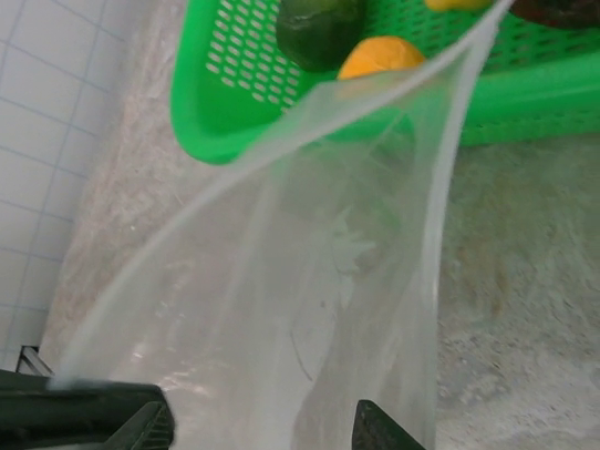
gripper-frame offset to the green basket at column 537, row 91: 7.6 centimeters right / 6.5 centimeters up / 5.8 centimeters forward.
